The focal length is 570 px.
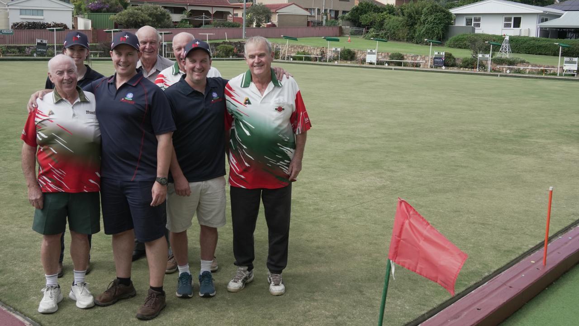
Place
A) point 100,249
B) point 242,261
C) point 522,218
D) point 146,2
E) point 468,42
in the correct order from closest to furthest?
point 242,261 → point 100,249 → point 522,218 → point 468,42 → point 146,2

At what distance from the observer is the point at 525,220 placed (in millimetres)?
6246

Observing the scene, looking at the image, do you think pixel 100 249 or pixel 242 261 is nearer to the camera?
pixel 242 261

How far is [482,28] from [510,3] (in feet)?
11.2

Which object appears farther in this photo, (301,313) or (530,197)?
(530,197)

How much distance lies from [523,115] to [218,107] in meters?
11.9

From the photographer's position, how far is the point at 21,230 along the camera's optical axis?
5602mm

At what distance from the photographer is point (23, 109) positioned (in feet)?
43.8

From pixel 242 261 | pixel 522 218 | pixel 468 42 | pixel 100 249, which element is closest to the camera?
pixel 242 261

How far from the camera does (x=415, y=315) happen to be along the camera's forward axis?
4.04 meters

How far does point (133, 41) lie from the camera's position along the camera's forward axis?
3.90m

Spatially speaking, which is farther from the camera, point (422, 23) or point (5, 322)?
point (422, 23)

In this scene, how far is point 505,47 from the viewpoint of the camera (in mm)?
41156

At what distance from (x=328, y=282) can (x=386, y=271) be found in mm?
1211

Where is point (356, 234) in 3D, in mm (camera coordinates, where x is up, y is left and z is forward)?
(-717, -676, 5762)

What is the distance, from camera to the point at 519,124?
1276 cm

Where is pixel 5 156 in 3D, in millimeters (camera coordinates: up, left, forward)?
(93, 4338, 8742)

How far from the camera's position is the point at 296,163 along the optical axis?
439 centimetres

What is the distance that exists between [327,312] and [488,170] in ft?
17.6

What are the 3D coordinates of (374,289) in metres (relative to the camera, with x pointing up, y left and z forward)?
(-0.99, -0.66, 4.48)

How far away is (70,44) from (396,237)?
296 cm

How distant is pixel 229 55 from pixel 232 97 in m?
40.4

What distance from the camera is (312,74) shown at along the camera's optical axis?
1062 inches
